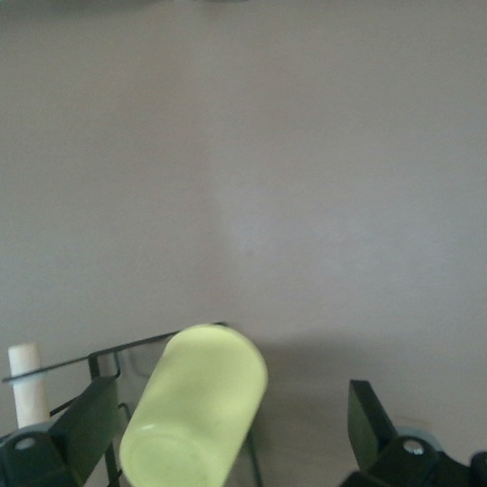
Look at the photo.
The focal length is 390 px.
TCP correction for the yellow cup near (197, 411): 18 millimetres to the left, 14 millimetres down
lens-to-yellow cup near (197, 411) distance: 171 millimetres
